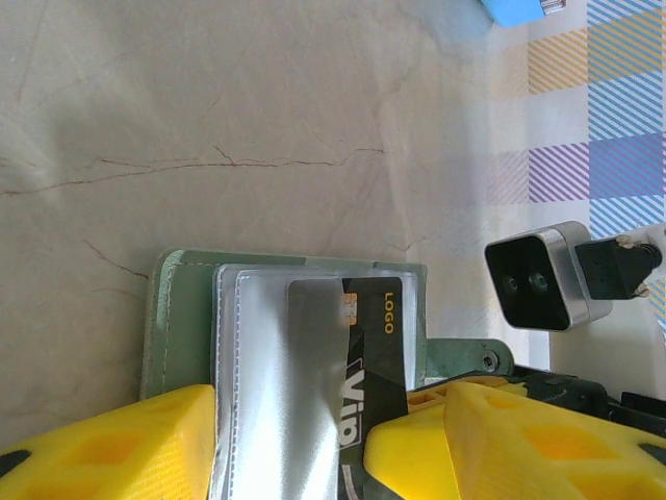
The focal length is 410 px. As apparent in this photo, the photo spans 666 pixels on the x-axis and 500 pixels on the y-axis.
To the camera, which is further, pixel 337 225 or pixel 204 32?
pixel 337 225

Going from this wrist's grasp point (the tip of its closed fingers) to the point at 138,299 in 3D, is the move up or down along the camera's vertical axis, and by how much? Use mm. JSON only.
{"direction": "up", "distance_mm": 24}

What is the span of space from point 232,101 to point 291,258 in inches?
1.97

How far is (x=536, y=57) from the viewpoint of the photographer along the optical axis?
26.27 inches

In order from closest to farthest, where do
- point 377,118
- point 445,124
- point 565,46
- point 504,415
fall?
1. point 504,415
2. point 377,118
3. point 445,124
4. point 565,46

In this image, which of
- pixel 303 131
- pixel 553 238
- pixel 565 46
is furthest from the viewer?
pixel 565 46

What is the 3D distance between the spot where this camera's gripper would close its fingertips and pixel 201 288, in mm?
41

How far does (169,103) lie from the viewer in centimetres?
9.7

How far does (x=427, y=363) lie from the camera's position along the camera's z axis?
20.7 cm

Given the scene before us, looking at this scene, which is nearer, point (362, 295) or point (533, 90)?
point (362, 295)

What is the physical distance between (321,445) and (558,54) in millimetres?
744

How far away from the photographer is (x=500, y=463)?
0.07m

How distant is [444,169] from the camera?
0.27m

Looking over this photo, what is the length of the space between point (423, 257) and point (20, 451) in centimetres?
20.3

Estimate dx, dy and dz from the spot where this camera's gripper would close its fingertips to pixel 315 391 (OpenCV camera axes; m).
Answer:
(-0.004, 0.008, 0.034)

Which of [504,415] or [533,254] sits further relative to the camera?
[533,254]

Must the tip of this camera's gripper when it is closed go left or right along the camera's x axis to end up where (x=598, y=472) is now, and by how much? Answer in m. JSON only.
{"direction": "right", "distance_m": 0.037}

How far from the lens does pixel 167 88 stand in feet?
0.32

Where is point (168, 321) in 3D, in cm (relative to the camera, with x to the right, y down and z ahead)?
(-3.6, 1.6, 9.1)

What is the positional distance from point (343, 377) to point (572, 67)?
0.71 metres

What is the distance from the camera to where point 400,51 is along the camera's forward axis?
212 millimetres

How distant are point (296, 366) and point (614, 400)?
0.421 feet

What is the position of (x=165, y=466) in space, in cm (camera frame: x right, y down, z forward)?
(-2.6, 3.5, 6.6)

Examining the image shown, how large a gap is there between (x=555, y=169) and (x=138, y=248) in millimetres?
700

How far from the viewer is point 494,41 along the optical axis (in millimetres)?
413

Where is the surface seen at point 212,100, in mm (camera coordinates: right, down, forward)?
(-30, -40, 108)

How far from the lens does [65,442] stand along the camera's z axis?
0.216ft
